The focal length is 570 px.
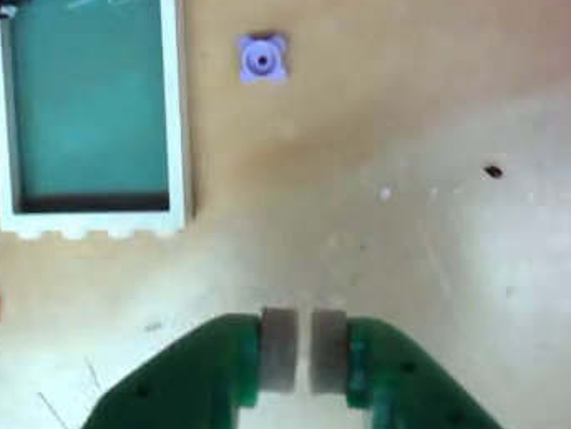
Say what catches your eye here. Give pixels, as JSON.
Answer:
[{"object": "tiny lilac stud", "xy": [263, 57]}, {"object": "teal pane", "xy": [88, 88]}]

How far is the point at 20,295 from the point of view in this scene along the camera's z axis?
3.82 inches

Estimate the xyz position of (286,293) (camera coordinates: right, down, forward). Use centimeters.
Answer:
(0.0, 1.3, 9.8)

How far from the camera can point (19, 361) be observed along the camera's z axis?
0.099m

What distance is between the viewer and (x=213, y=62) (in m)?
0.093

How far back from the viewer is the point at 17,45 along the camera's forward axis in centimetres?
9.0

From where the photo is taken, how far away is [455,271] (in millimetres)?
98

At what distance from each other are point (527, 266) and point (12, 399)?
0.295ft

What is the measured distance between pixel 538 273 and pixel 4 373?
91 mm

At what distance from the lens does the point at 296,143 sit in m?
0.095

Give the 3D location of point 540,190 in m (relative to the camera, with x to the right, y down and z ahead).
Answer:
(0.040, -0.004, 0.097)

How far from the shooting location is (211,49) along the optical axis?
92mm

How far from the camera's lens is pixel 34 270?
97 millimetres
